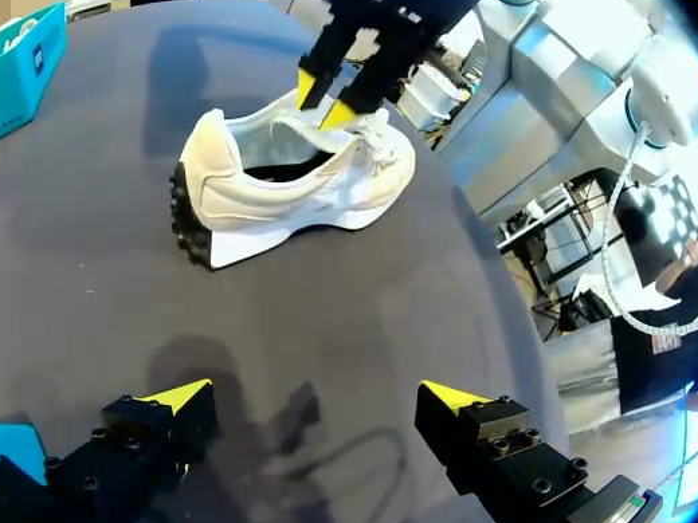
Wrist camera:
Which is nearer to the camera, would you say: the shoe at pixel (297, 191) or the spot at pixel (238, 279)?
The shoe at pixel (297, 191)
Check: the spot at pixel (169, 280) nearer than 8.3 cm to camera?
No
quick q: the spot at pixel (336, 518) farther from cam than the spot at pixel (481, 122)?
No
